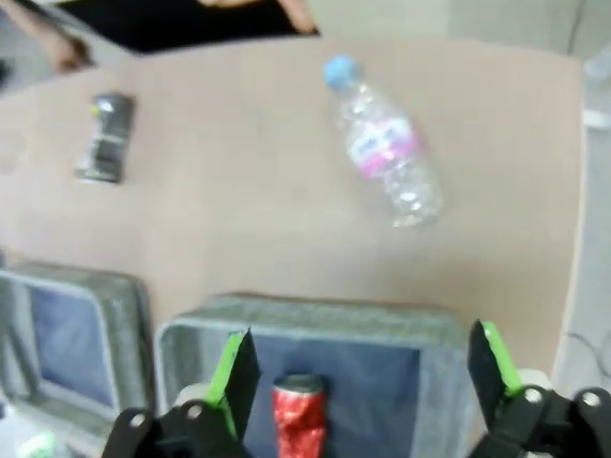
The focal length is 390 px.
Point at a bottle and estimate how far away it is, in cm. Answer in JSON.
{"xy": [383, 152], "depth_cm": 32.9}
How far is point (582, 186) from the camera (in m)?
0.33
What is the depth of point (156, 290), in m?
0.42
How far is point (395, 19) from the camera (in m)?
1.23
